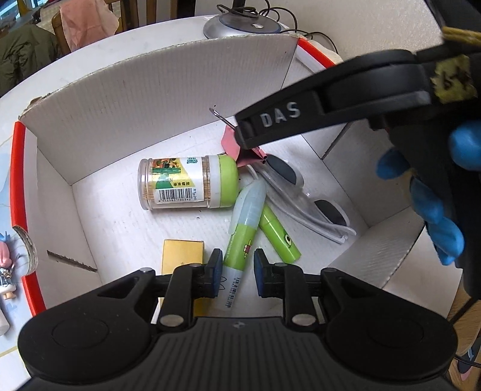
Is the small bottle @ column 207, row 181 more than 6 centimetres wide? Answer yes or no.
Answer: No.
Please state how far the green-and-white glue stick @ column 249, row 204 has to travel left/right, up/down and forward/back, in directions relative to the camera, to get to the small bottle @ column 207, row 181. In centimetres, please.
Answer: Left 3.2 centimetres, then up 1.8 centimetres, then back 1.2 centimetres.
